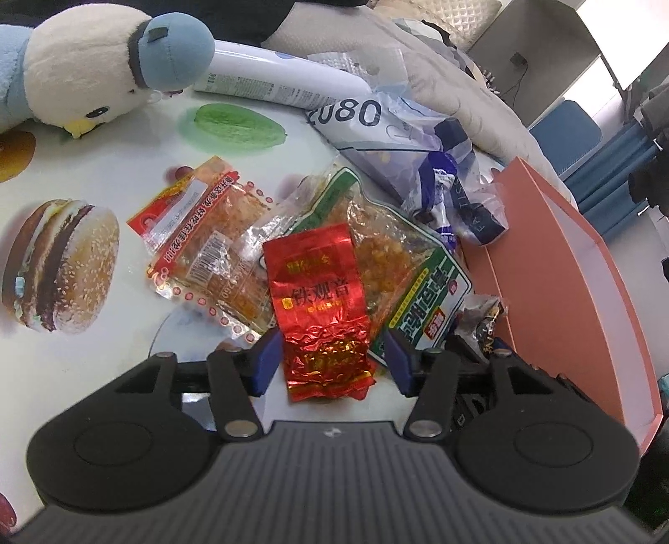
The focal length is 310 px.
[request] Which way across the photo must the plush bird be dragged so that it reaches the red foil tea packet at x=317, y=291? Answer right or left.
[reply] right
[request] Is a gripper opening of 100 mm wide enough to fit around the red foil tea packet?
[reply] yes
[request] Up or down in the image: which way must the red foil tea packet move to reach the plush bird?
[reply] up
